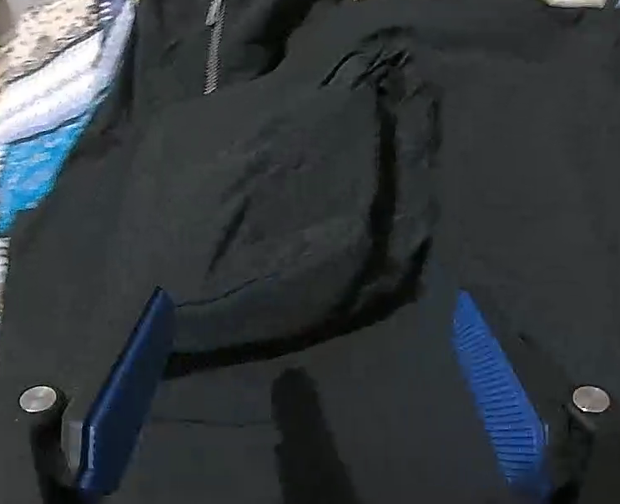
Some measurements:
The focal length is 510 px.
what is distance of pixel [88, 238] to the camera
Roughly is fine. Don't use digits. thirty centimetres
Checking: how far is pixel [23, 154] from my camera right now? Roughly is fine. Don't use digits. fifty centimetres
Estimate the distance from the camera to pixel [212, 124]. Roughly is fine. Don't use digits. twenty-four centimetres
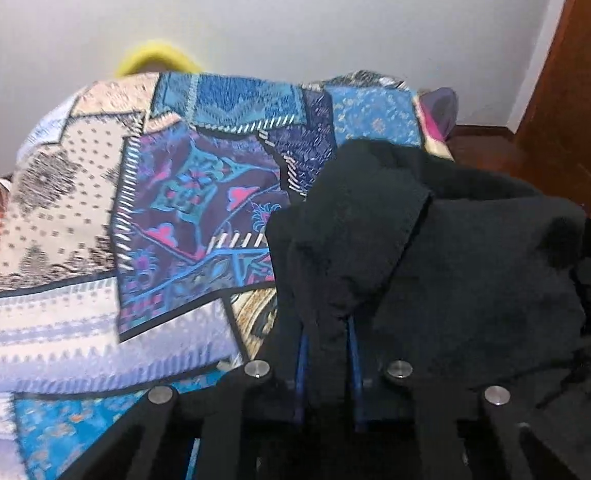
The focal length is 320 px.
what is distance of pixel [257, 332] to the camera
Roughly is fine. Don't use digits. nineteen centimetres
Checking: how far is pixel [134, 200] from my camera right now? Roughly is fine. Don't use digits. thirty-one centimetres
Estimate the distance from the camera to pixel [193, 134]. Roughly is fine. Don't use digits. thirty-five centimetres
